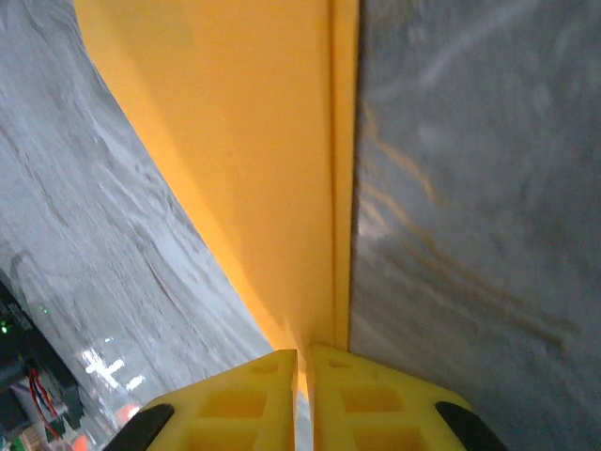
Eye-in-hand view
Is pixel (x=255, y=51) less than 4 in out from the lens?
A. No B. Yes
B. Yes
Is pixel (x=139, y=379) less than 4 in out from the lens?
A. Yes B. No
B. No
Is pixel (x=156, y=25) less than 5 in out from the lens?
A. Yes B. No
A. Yes
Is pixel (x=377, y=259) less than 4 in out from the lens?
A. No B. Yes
B. Yes
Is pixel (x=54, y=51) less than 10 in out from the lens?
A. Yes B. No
A. Yes
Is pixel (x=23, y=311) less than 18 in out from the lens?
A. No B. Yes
B. Yes
